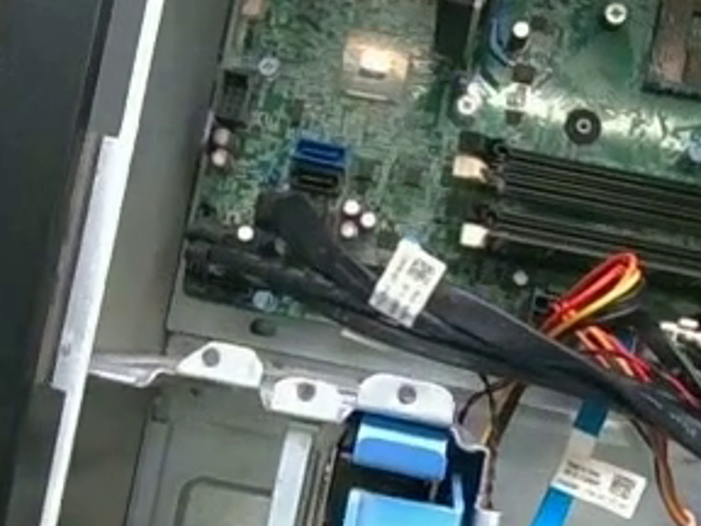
<question>Depth reading at the point at column 15, row 130?</question>
<answer>Around 0.163 meters</answer>
<question>Please report the distance between the lens and the point at column 69, row 495.</question>
<answer>Around 0.252 meters</answer>
<question>i need the depth for the point at column 161, row 461</question>
<answer>Around 0.328 meters</answer>
<question>Please report the distance between the lens and the point at column 305, row 135.</question>
<answer>Around 0.322 meters</answer>
<question>Could you estimate how far the point at column 334, row 303 is from the camera?</question>
<answer>Around 0.258 meters</answer>
